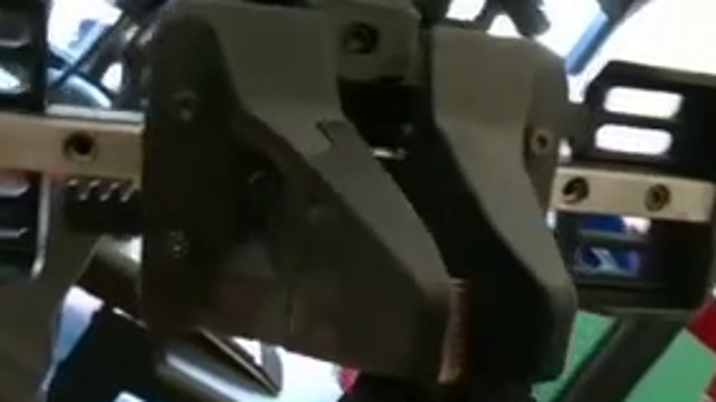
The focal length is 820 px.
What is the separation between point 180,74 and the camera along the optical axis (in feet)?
0.460

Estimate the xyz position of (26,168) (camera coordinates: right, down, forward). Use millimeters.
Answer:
(-62, -6, 152)

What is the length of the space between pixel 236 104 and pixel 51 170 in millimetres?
42

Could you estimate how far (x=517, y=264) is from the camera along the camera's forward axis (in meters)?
0.108

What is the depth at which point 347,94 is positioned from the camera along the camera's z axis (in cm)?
17.2

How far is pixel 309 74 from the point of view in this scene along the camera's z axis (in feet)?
0.470

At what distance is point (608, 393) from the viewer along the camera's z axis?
57.4 cm

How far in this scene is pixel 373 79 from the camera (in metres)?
0.172

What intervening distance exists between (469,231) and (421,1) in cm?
8.3

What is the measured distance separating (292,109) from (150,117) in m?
0.025

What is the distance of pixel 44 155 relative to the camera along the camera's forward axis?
0.152m

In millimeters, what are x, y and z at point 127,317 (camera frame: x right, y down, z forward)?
(-260, 131, 910)

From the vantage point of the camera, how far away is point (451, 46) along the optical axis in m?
0.154

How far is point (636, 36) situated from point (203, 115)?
3312 mm

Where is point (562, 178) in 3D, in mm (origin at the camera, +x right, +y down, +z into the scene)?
(45, -5, 181)

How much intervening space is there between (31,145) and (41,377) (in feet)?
1.244

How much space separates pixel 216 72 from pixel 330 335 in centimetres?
5.1

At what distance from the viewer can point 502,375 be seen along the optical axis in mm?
97
